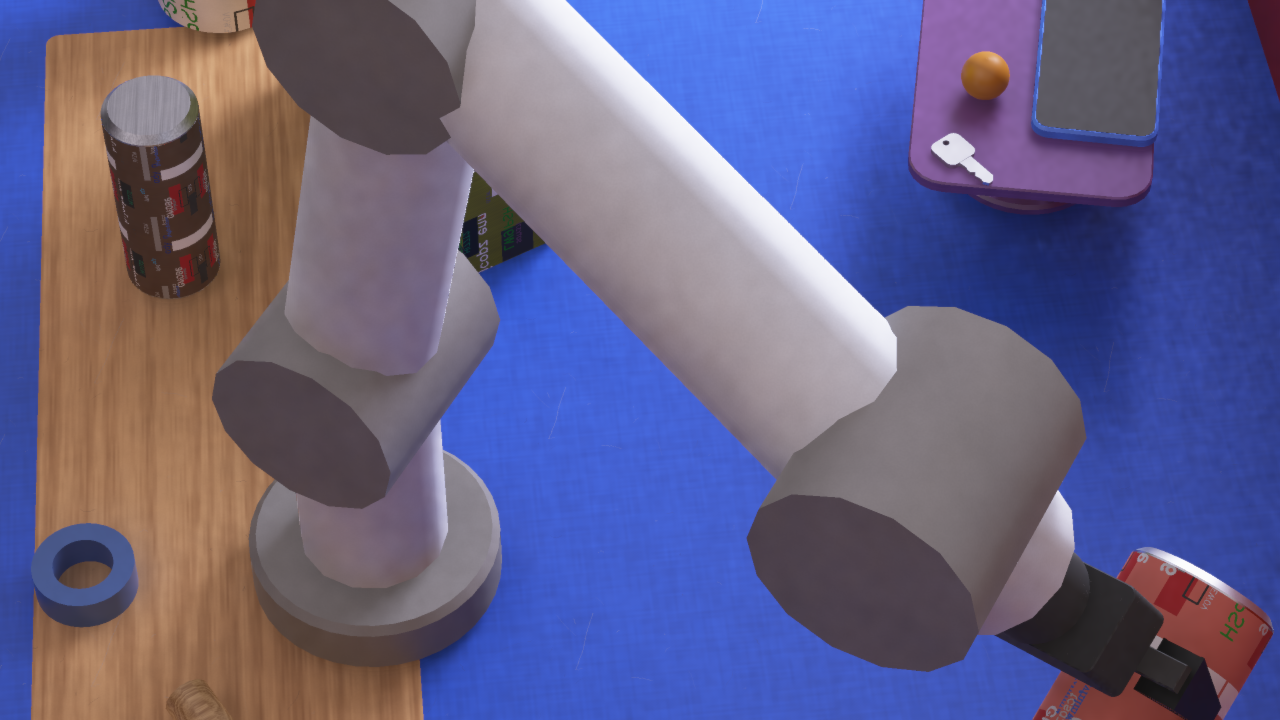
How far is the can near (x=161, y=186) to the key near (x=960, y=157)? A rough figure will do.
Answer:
Somewhere around 0.4 metres.
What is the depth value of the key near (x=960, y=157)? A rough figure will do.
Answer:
Roughly 1.9 metres from the viewpoint.
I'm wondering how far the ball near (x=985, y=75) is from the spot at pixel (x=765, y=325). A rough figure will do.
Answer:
~0.6 metres
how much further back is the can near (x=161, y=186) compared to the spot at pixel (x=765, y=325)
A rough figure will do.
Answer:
About 0.5 metres.
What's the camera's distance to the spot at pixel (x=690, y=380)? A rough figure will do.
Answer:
1.4 metres from the camera.
